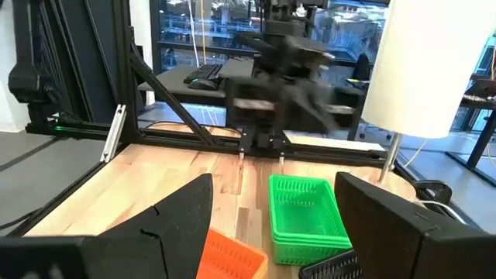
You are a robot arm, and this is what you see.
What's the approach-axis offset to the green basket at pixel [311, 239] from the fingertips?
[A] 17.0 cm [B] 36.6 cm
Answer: A
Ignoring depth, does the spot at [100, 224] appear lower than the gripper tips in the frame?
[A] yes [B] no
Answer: A
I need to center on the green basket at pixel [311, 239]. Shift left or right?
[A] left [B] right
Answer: B
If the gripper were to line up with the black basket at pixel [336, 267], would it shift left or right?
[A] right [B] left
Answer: A
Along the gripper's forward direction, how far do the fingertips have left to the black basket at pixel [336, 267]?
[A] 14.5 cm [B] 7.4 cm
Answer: A
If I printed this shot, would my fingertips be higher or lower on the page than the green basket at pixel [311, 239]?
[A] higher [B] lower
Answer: A
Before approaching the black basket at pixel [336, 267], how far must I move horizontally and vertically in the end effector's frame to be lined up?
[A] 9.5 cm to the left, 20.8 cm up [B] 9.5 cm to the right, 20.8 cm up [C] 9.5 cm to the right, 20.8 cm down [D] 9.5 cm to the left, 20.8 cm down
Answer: C
